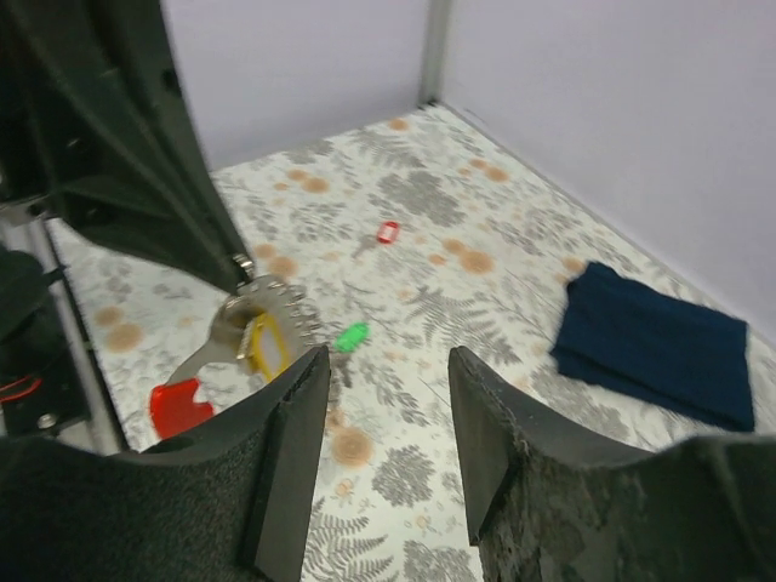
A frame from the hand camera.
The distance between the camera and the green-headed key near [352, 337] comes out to 22 in.
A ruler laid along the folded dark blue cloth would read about 9 in.
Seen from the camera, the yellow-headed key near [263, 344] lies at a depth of 8 in.
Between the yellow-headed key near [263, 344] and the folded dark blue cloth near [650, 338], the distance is 20 in.
